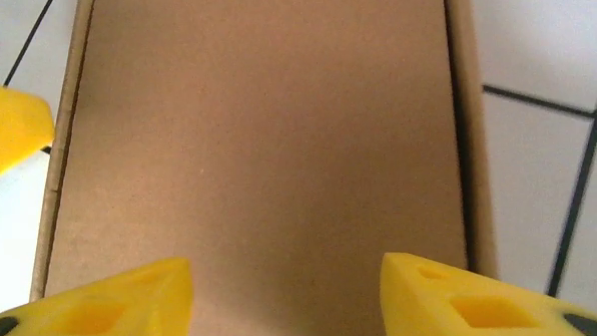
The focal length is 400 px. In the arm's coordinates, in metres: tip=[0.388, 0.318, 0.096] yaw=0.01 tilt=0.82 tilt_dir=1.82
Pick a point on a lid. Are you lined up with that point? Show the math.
Lid: pixel (267, 107)
Going straight down, the gripper lands at: (309, 273)
Offset right in the image ≈ -0.011 m
Offset up in the image ≈ 0.054 m
Image right, in the arm's axes = (cos(yaw), sin(yaw)) = (cos(0.01), sin(0.01)) = (1.000, 0.010)
Image up, in the arm's axes = (-sin(yaw), cos(yaw)) = (-0.010, 1.000)
Move = offset right * image right + offset up * image up = -0.011 * (1.000, 0.010) + 0.054 * (-0.010, 1.000) = (-0.012, 0.054) m
Goal = tip + move = (0.388, 0.318) + (-0.012, 0.054) = (0.376, 0.372) m
Distance to move = sqrt((-0.012)^2 + 0.054^2) = 0.055 m
Lined up (within 0.02 m)? 0.055 >= 0.02, so no
